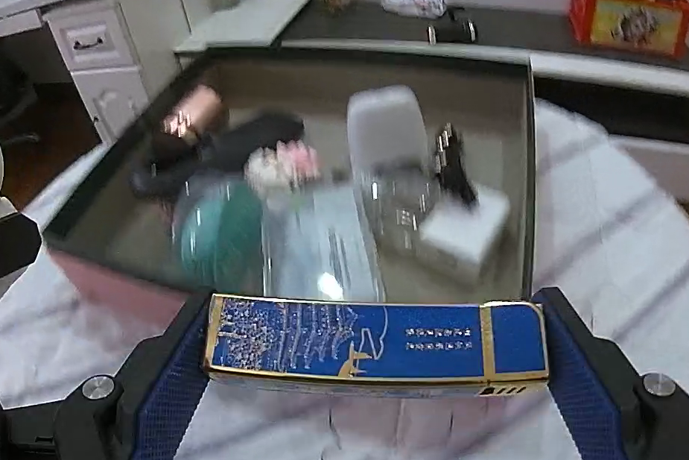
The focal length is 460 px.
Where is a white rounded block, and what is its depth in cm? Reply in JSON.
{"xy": [387, 123], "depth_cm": 29.4}
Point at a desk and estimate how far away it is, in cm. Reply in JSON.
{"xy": [86, 7], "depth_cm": 94.8}
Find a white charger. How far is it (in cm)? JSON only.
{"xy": [462, 235], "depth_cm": 25.1}
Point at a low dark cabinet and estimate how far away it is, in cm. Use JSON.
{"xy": [532, 37], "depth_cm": 114.3}
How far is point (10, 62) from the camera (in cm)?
142.1
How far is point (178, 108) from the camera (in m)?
0.334
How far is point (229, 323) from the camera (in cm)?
9.9
